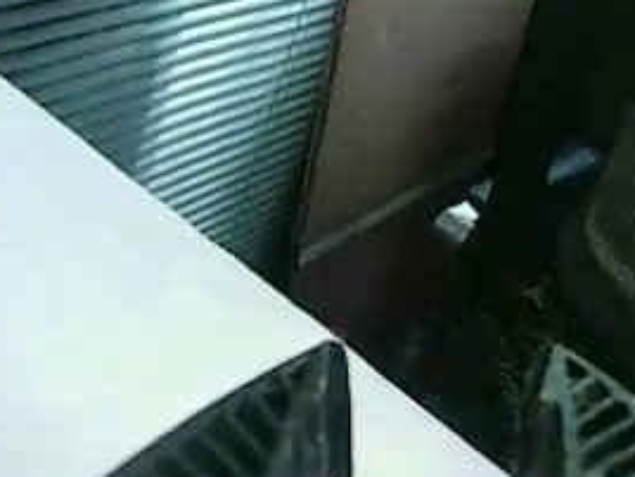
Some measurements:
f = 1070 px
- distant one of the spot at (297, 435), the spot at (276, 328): The spot at (276, 328)
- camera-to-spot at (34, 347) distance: 17.6in
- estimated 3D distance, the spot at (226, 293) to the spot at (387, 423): 3.8in
